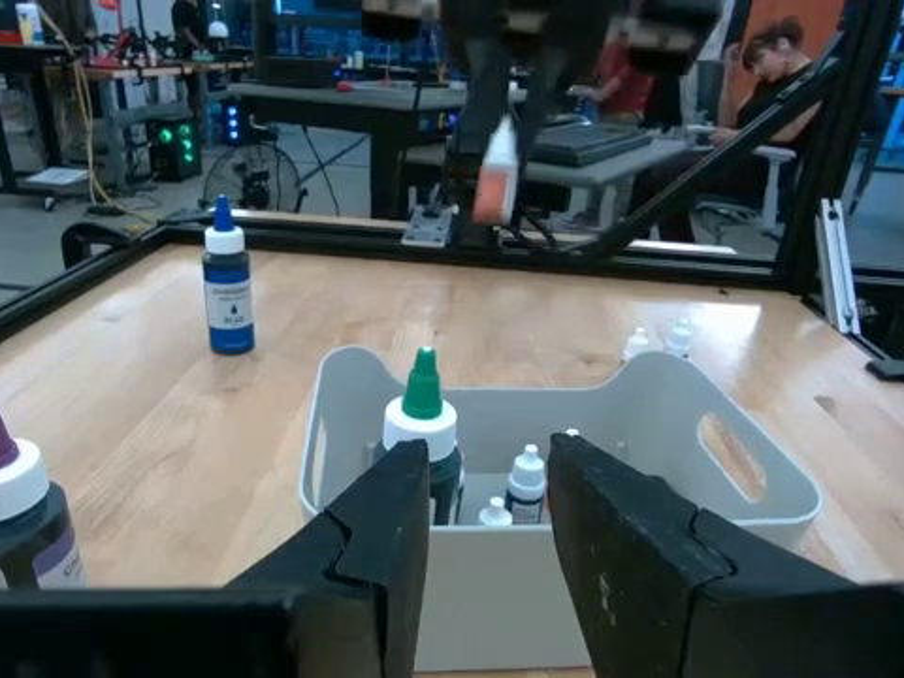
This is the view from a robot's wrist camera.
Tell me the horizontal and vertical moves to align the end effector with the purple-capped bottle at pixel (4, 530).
139 millimeters left, 61 millimeters down.
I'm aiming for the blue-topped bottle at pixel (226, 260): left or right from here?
Left.
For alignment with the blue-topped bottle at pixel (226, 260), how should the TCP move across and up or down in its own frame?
153 millimeters left, 36 millimeters down.
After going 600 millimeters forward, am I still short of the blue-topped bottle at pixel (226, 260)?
No.
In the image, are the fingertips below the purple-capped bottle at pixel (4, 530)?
No.
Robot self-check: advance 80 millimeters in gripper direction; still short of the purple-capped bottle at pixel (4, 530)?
No.
